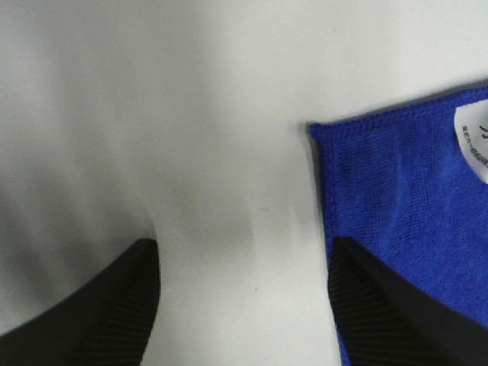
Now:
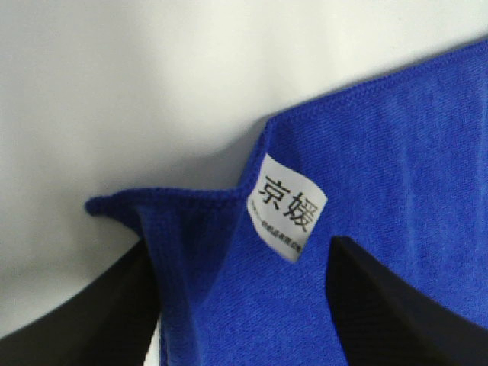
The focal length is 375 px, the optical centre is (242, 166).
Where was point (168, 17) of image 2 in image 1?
out of view
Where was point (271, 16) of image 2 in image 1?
out of view
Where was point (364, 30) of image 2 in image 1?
out of view
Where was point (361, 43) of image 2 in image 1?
out of view
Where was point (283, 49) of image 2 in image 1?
out of view
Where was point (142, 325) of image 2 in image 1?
on the gripper
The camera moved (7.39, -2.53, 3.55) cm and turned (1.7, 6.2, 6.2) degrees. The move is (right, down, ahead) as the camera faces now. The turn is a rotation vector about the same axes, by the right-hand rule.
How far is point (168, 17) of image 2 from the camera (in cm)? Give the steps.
Same point in image 1: out of view, so can't triangulate
Estimated depth ≈ 11.2 cm
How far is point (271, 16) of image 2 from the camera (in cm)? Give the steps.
Same point in image 1: out of view, so can't triangulate
Estimated depth ≈ 12.6 cm
